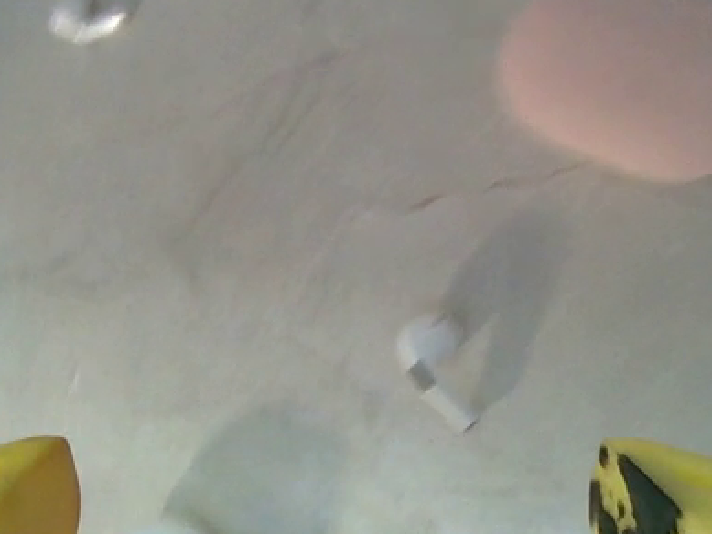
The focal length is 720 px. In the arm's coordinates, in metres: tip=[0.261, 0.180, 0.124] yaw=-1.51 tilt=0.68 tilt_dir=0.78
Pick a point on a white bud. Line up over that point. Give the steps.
White bud: pixel (429, 346)
Spot straight below the gripper: (532, 344)
Gap right in the image ≈ -0.026 m
Gap up in the image ≈ 0.000 m
Image right, in the arm's axes = (cos(yaw), sin(yaw)) = (cos(-1.51), sin(-1.51)) = (0.061, -0.998)
Image up, in the arm's axes = (-sin(yaw), cos(yaw)) = (0.998, 0.061)
Move = gap right * image right + gap up * image up = -0.026 * (0.061, -0.998) + 0.000 * (0.998, 0.061) = (-0.002, 0.026) m
New position = tip + move = (0.261, 0.180) + (-0.002, 0.026) = (0.259, 0.206) m
Length of the move = sqrt((-0.002)^2 + 0.026^2) = 0.026 m
Lined up already (within 0.02 m)? 0.026 >= 0.02, so no
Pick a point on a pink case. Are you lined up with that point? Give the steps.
Pink case: pixel (639, 75)
Spot straight below the gripper: (532, 344)
Gap right in the image ≈ 0.031 m
Gap up in the image ≈ 0.065 m
Image right, in the arm's axes = (cos(yaw), sin(yaw)) = (cos(-1.51), sin(-1.51)) = (0.061, -0.998)
Image up, in the arm's axes = (-sin(yaw), cos(yaw)) = (0.998, 0.061)
Move = gap right * image right + gap up * image up = 0.031 * (0.061, -0.998) + 0.065 * (0.998, 0.061) = (0.067, -0.027) m
New position = tip + move = (0.261, 0.180) + (0.067, -0.027) = (0.328, 0.153) m
Length of the move = sqrt(0.067^2 + (-0.027)^2) = 0.072 m
Lined up (within 0.02 m)? 0.072 >= 0.02, so no
